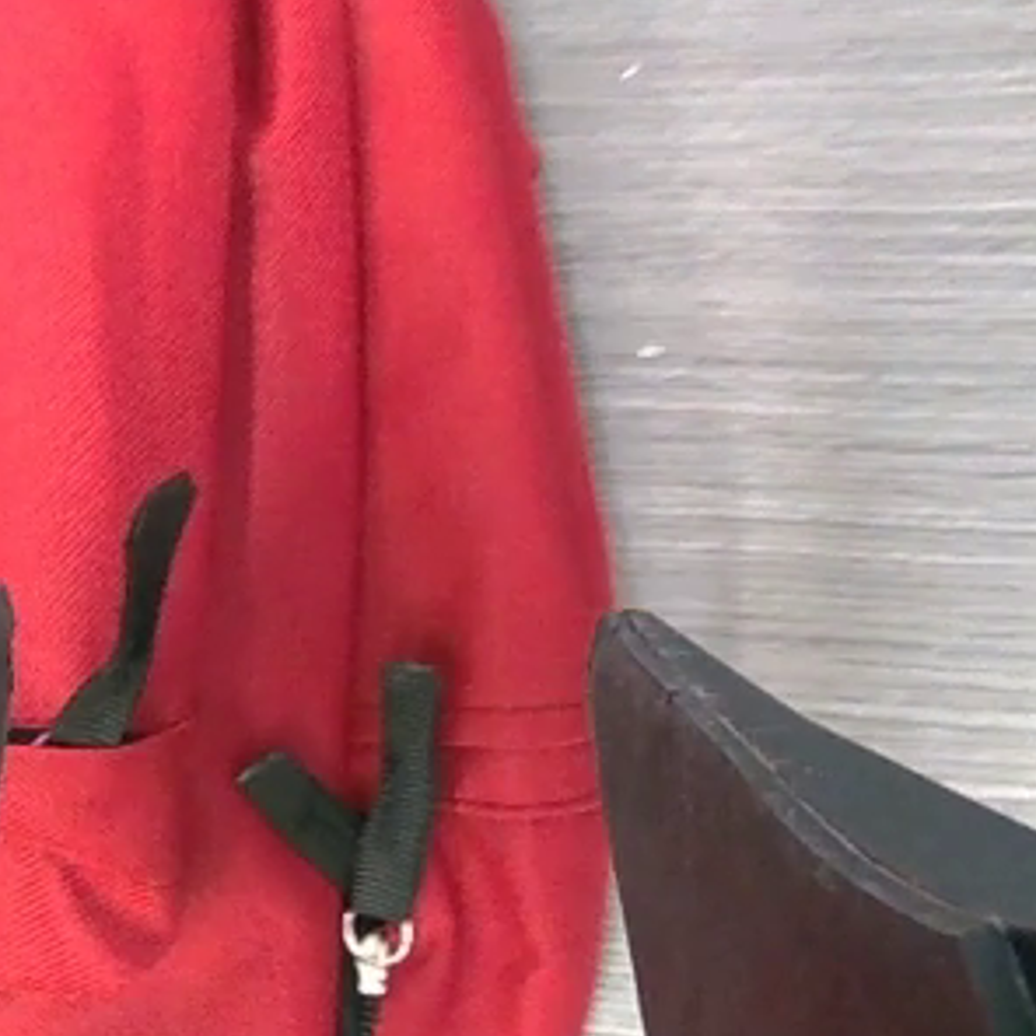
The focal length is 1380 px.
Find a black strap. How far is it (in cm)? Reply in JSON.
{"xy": [99, 708], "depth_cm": 20.7}
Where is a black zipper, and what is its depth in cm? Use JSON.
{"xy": [372, 852], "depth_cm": 23.6}
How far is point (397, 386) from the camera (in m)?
0.248
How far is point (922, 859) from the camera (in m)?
0.079
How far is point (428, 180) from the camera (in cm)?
24.7
